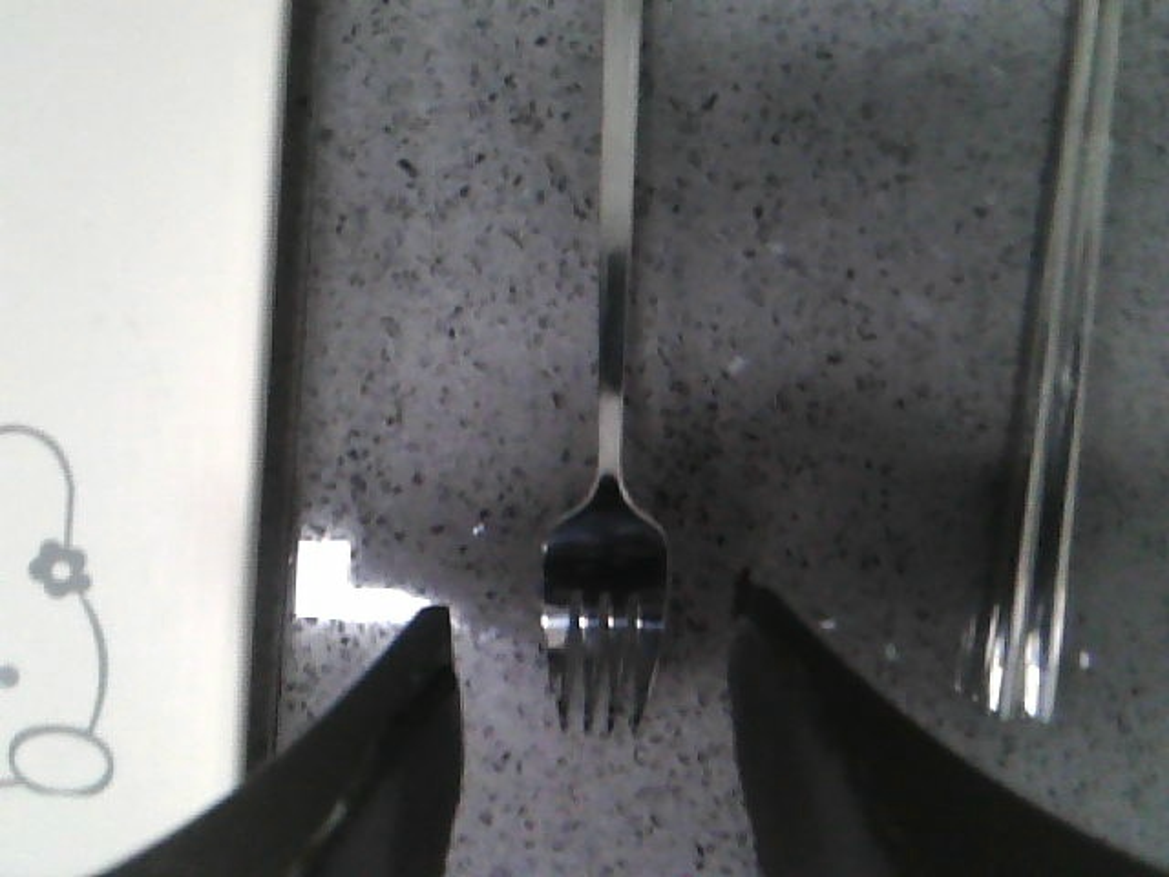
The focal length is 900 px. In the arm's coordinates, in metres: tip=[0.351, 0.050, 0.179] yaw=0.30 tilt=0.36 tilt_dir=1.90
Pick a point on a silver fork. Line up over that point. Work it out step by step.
Silver fork: at (603, 620)
Spot straight below the gripper: (601, 586)
Gap right in the picture ≈ 0.001 m
Gap up in the picture ≈ -0.008 m
Picture right, in the arm's axes = (cos(yaw), sin(yaw)) = (cos(0.30), sin(0.30)) = (0.955, 0.296)
Picture up, in the arm's axes = (-sin(yaw), cos(yaw)) = (-0.296, 0.955)
Move = gap right · picture right + gap up · picture up = 0.001 · (0.955, 0.296) + (-0.008) · (-0.296, 0.955) = (0.003, -0.007) m
Target = tip + move = (0.351, 0.050) + (0.003, -0.007) = (0.354, 0.043) m
Length of the move = √(0.003² + (-0.007)²) = 0.008 m
Lined up already (within 0.02 m)? 0.008 < 0.02, so yes
